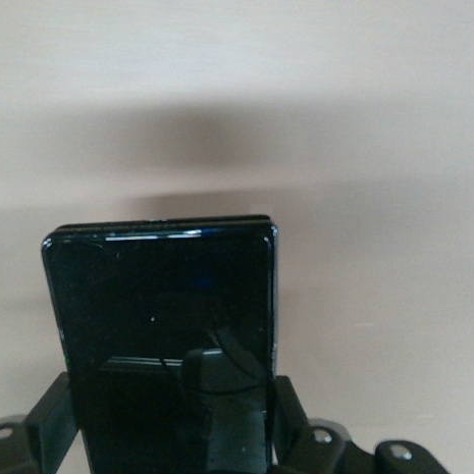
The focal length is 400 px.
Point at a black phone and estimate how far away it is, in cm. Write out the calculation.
Pixel: (164, 303)
Endpoints: (65, 353), (275, 350)
Size in pixels = √((275 - 65)² + (353 - 350)²) = 210 px
True size ≈ 7.0 cm
Distance = focal length × true size / size in pixels = 400 × 7.0 / 210 = 13.3 cm
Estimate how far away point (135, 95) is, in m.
0.182
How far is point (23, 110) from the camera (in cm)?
18.4
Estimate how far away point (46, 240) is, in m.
0.119
